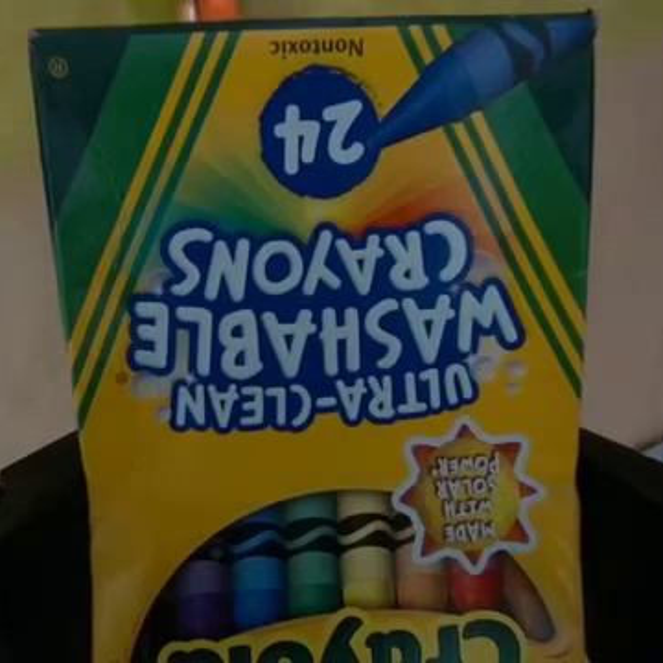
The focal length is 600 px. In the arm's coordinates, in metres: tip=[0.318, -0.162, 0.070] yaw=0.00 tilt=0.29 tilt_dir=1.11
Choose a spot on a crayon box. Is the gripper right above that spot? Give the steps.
Crayon box: pixel (315, 350)
Going straight down, the gripper lands at: (337, 440)
Gap right in the image ≈ -0.008 m
Gap up in the image ≈ 0.019 m
Image right, in the arm's axes = (cos(yaw), sin(yaw)) = (cos(0.00), sin(0.00)) = (1.000, 0.000)
Image up, in the arm's axes = (-sin(yaw), cos(yaw)) = (0.000, 1.000)
Move = gap right × image right + gap up × image up = -0.008 × (1.000, 0.000) + 0.019 × (0.000, 1.000) = (-0.008, 0.019) m
New position = tip + move = (0.318, -0.162) + (-0.008, 0.019) = (0.310, -0.143) m
Distance to move = √((-0.008)² + 0.019²) = 0.021 m
Lined up (within 0.02 m)? 0.021 ≥ 0.02, so no
